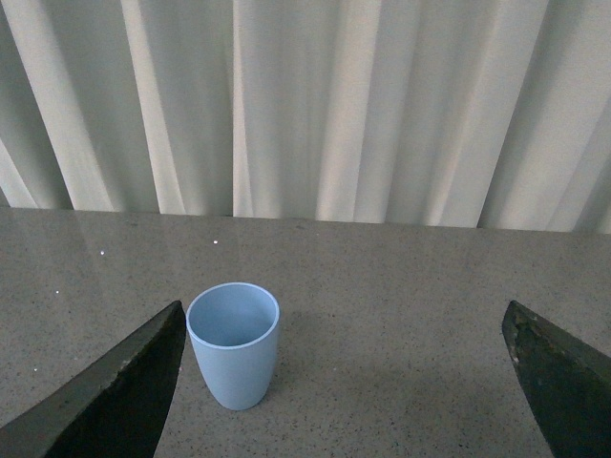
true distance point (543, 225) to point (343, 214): 35.9 cm
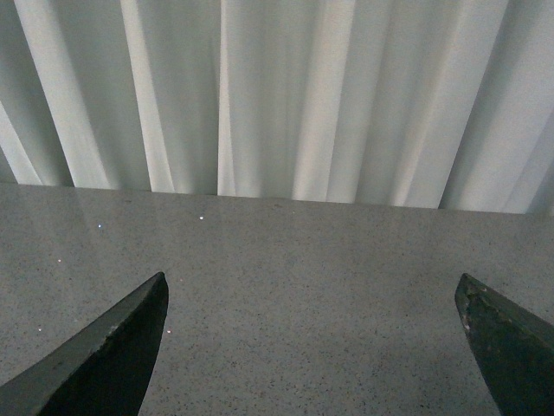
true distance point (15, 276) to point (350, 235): 50.6 cm
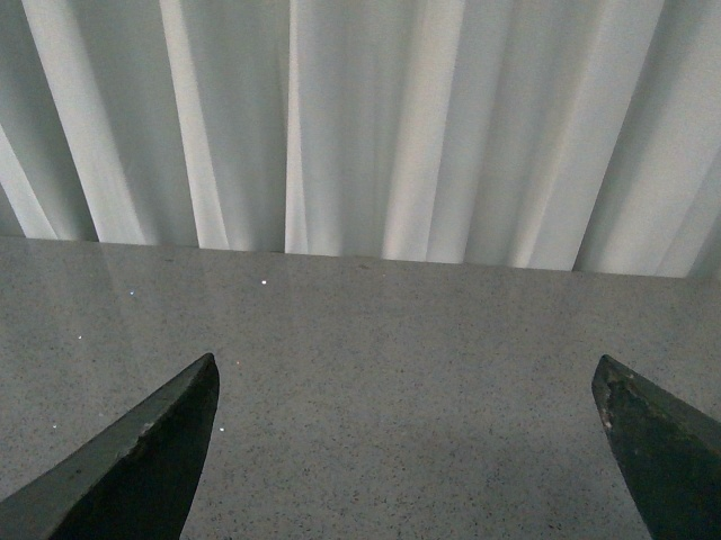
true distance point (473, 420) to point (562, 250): 34.8 cm
